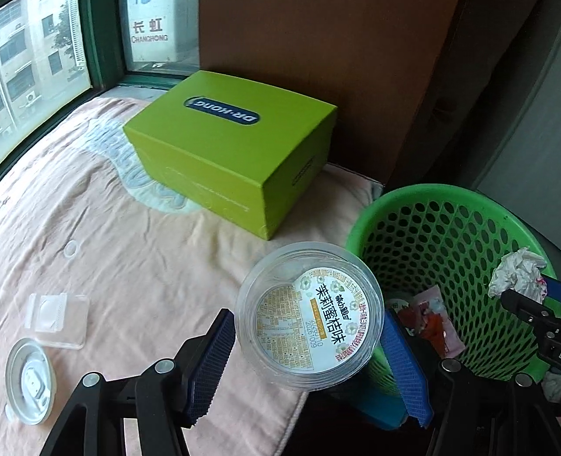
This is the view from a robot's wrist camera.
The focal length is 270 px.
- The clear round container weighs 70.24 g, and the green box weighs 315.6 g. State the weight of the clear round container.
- The clear round container weighs 70.24 g.
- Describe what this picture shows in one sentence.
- Black gripper fingers with blue pads hold a clear round container with a printed label above a cloth-covered surface, with a green box and a perforated green basket nearby.
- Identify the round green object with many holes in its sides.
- It is a green plastic basket being used to hold what looks like rubbish.
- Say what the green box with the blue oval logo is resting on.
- The green box is resting on a pale, wrinkled cloth.
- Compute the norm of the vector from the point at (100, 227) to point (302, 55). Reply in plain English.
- approx 12.2 in
